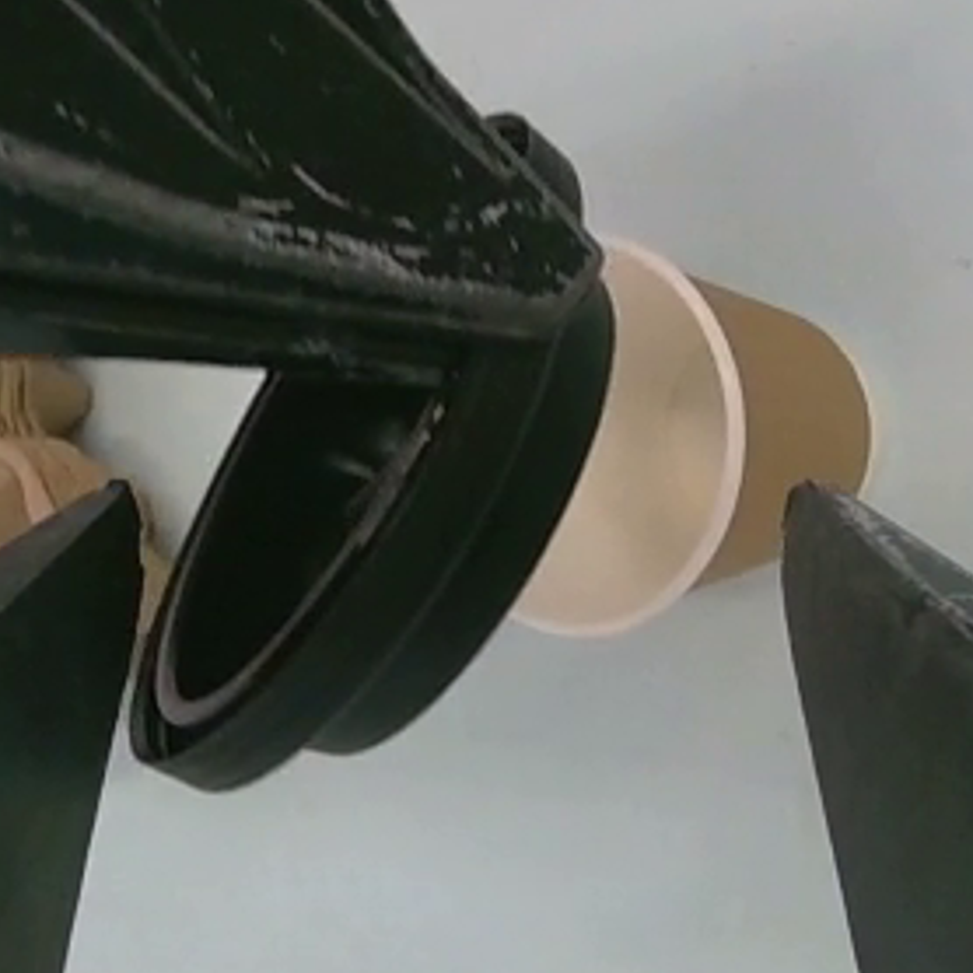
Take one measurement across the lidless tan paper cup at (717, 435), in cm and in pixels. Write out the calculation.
True size ~ 7.1 cm
Endpoints: (675, 605), (751, 299)
Size in pixels = sqrt((751 - 675)**2 + (605 - 299)**2) = 315 px
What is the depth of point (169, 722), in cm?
16.0
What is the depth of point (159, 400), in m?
0.557
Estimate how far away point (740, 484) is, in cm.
27.4
